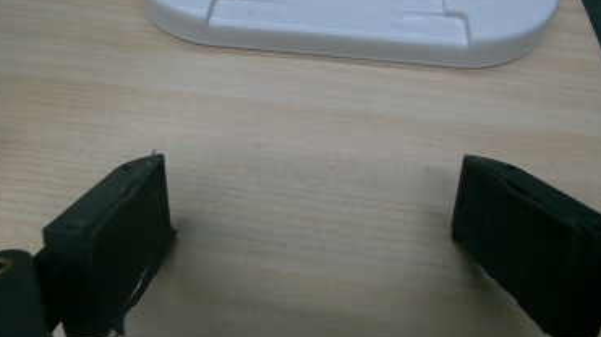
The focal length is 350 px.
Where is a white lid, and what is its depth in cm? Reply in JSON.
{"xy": [456, 10], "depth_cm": 12.5}
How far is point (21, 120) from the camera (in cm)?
11.9
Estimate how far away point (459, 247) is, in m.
0.097
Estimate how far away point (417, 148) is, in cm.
11.3
